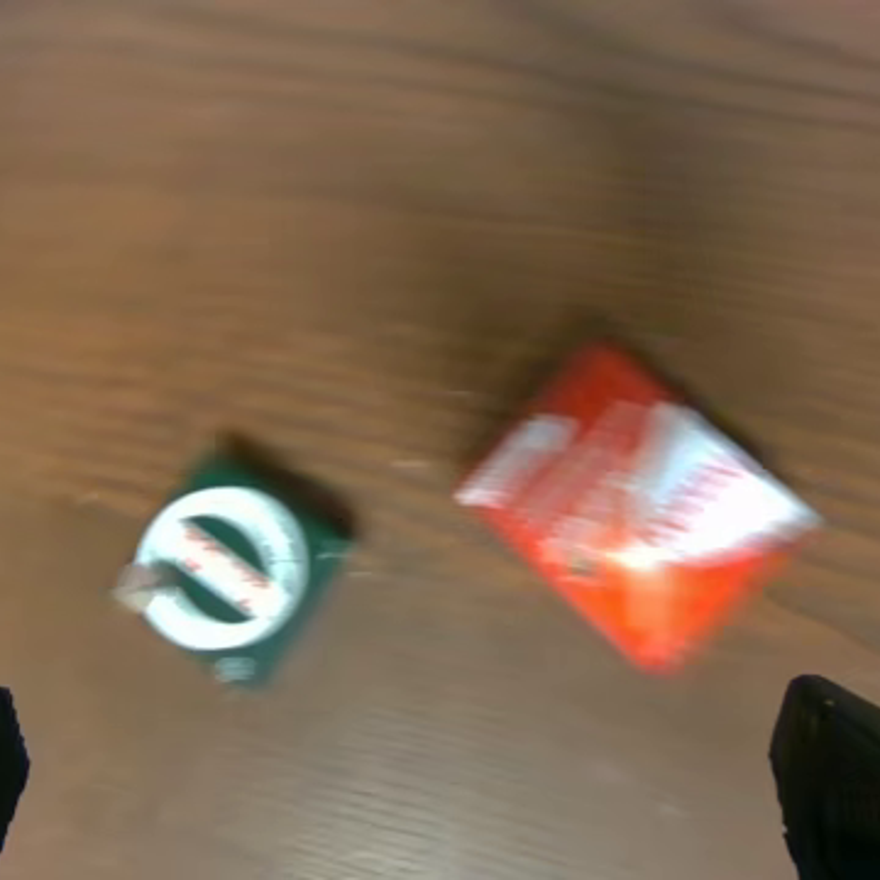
the red box located at 629,499 left-right relation to gripper = right
the dark green Zam-Buk box located at 243,546 left-right relation to gripper = left
